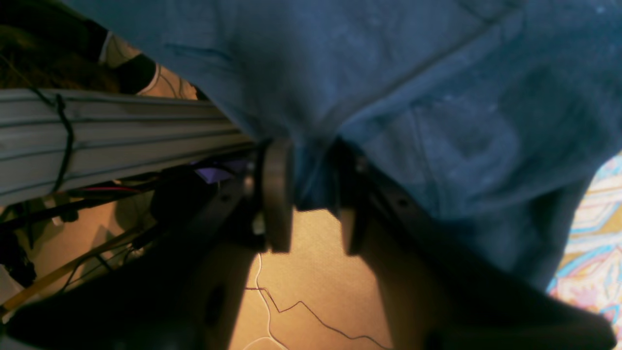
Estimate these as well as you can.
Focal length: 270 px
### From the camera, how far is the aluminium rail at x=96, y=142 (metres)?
About 0.216 m

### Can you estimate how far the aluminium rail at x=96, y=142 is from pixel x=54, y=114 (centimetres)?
About 3.2 cm

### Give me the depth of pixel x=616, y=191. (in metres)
About 0.118 m

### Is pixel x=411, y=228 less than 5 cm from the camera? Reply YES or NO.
NO

